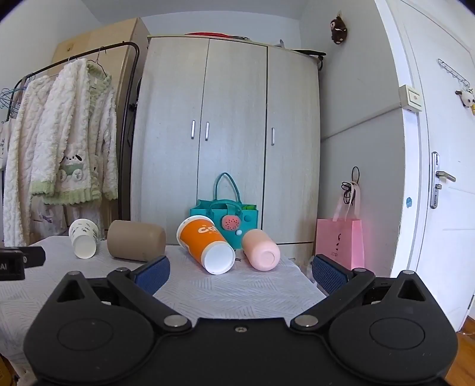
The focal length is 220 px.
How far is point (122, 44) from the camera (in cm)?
73.1
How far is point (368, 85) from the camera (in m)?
0.764
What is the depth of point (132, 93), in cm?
120.4
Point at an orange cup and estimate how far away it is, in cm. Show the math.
Location: (198, 235)
Edges: (194, 258), (219, 232)
Size in pixels = √((219 - 194)² + (258 - 232)²) = 36 px
True size ≈ 6.6 cm
Distance from the camera = focal length × true size / size in pixels = 220 × 6.6 / 36 = 40.3 cm
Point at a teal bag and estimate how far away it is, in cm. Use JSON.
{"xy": [233, 217], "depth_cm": 93.5}
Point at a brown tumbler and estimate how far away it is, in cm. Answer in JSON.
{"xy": [131, 240], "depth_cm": 37.0}
